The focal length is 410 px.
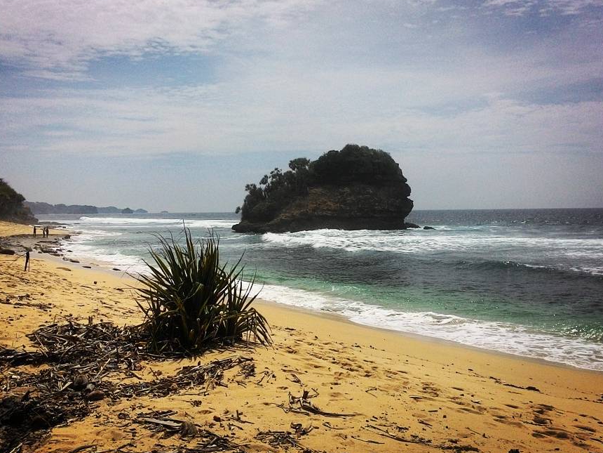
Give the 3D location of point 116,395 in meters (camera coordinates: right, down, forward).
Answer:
(-1.65, 1.51, 3.60)

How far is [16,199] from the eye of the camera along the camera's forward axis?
54561mm

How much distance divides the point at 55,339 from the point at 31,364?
26.6 inches

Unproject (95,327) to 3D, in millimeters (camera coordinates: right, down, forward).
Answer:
(-2719, 1336, 5306)

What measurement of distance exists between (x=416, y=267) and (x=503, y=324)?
921 cm

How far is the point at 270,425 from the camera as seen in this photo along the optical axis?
333 cm

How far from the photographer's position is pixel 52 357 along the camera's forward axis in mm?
4227

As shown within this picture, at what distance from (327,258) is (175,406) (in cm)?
2015

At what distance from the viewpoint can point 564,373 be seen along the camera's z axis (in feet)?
21.4

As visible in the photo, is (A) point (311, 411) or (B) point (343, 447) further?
(A) point (311, 411)

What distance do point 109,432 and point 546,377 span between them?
615cm

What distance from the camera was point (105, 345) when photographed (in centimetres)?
480

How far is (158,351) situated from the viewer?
489 centimetres

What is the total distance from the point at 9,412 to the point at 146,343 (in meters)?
2.12

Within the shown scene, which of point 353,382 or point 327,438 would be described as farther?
point 353,382

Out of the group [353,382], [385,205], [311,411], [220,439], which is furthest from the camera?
[385,205]

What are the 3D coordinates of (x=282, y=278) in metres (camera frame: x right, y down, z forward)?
(-0.79, 2.09, 16.47)

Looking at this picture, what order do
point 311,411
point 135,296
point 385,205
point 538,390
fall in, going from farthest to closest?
1. point 385,205
2. point 135,296
3. point 538,390
4. point 311,411

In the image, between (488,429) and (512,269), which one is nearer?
(488,429)

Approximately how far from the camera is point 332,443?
3.11m

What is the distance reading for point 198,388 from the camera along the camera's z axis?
12.9 feet

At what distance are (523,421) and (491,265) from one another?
50.6 ft

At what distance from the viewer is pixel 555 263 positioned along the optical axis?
18846mm
